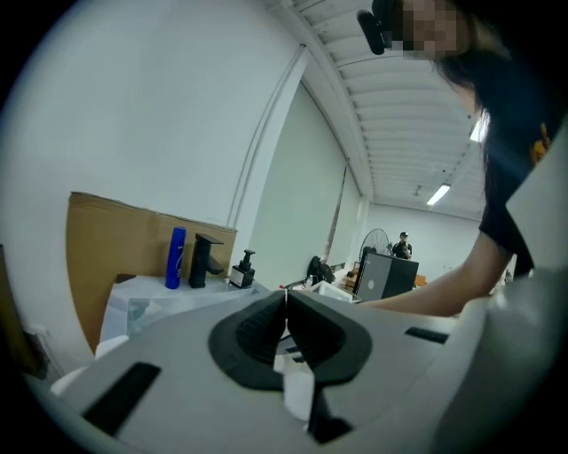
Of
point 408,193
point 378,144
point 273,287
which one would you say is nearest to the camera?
point 273,287

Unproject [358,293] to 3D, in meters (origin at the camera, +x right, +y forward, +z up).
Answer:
(0.755, 1.194, -0.706)

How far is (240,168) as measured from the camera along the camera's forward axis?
0.55 metres

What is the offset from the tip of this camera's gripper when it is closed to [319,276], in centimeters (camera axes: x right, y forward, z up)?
(43.7, 154.5, -61.8)

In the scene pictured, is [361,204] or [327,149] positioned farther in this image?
[361,204]

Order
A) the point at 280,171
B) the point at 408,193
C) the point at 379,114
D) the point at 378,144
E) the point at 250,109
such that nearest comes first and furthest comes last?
the point at 250,109 < the point at 280,171 < the point at 379,114 < the point at 378,144 < the point at 408,193

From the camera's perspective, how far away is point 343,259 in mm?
3140

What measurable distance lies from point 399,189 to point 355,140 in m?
2.38

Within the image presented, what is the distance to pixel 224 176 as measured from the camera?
1.645 ft

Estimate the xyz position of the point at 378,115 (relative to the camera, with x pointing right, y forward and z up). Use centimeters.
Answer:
(131.7, 134.7, 156.1)

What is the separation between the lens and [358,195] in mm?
3309

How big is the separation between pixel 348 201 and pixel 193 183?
2.76m

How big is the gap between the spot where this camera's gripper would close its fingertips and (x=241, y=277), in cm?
39.6

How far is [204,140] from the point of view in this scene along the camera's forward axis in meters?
0.41

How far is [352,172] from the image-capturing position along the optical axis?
2597 millimetres

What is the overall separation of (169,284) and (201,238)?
6.43 inches

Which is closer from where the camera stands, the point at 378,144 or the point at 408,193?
the point at 378,144

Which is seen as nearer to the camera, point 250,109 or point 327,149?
point 250,109

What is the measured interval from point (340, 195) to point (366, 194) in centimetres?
195.7

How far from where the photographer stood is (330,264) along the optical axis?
2.40 meters

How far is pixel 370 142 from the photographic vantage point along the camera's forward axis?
1.93m

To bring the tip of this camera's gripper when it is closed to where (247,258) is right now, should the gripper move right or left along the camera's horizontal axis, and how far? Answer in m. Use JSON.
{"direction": "left", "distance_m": 0.153}

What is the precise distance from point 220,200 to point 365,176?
318.7 centimetres

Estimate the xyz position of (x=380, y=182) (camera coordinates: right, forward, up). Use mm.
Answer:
(2528, 3057, 1152)

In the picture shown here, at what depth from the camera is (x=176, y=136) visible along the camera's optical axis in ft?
1.07

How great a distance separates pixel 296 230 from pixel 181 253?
108.2 centimetres

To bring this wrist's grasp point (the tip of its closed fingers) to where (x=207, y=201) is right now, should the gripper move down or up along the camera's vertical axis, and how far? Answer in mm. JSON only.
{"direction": "up", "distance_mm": 143}
